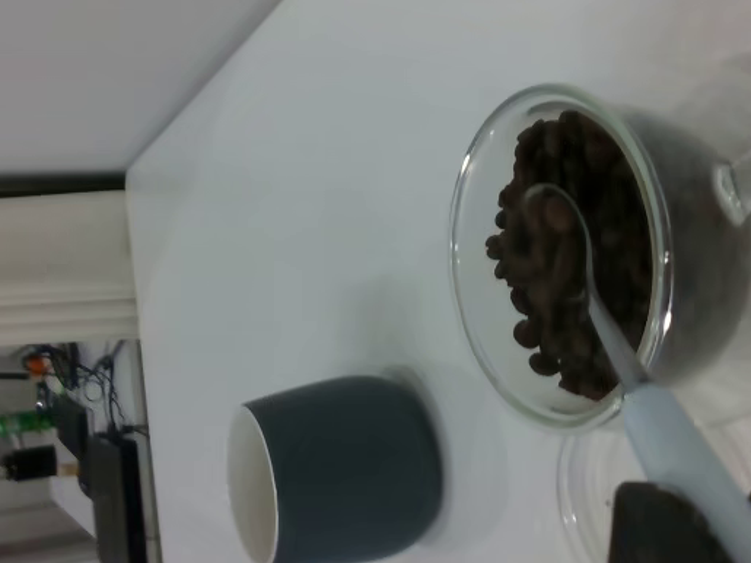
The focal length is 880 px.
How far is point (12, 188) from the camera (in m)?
1.012
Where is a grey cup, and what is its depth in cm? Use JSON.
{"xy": [339, 473], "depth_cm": 39.8}
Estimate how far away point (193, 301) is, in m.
0.797
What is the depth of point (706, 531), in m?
0.108
